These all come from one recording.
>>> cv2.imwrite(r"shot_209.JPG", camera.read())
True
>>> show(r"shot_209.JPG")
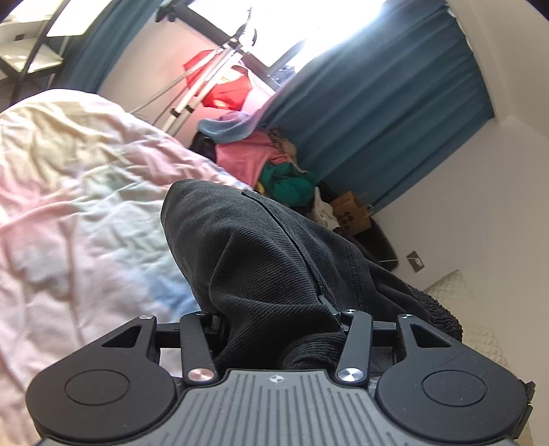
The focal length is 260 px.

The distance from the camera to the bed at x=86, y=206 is 0.33 meters.
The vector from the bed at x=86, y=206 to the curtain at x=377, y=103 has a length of 1.81 meters.
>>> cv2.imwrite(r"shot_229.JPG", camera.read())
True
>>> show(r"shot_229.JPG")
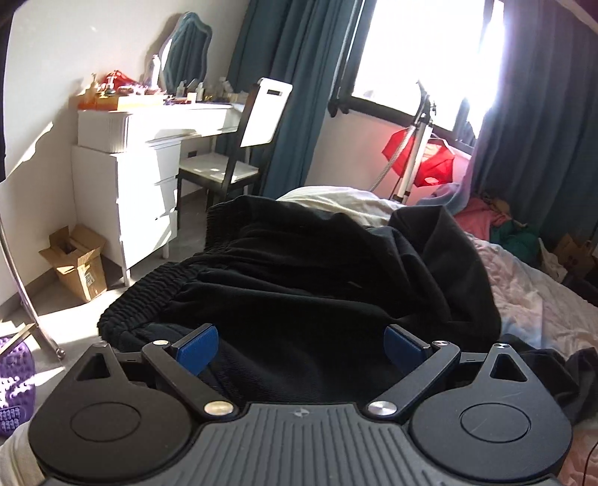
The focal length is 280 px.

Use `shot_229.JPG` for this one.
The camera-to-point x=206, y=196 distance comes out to 1.98 meters.
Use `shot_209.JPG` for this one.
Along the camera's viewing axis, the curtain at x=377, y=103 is 1.53 meters out.
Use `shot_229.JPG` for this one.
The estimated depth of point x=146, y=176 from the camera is 0.95 meters.
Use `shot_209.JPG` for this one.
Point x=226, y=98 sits 1.20 meters from the camera.
